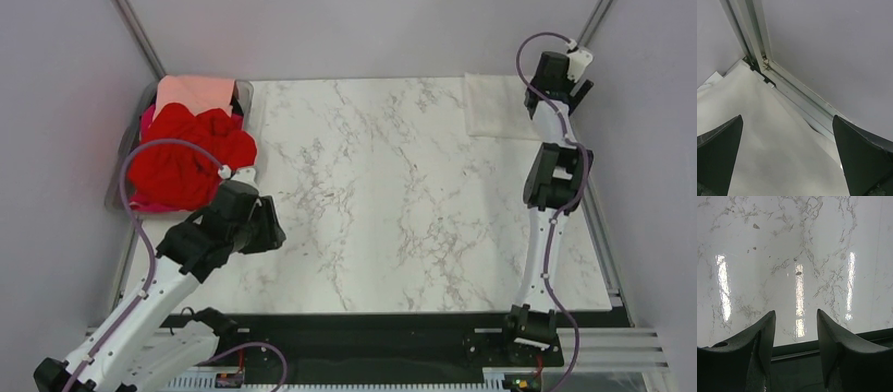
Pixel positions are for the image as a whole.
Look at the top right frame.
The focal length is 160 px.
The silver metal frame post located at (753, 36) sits 0.19 meters from the camera.
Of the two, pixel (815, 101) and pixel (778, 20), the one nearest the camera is pixel (778, 20).
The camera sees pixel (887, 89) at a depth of 0.13 meters.
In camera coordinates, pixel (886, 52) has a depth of 0.10 meters.
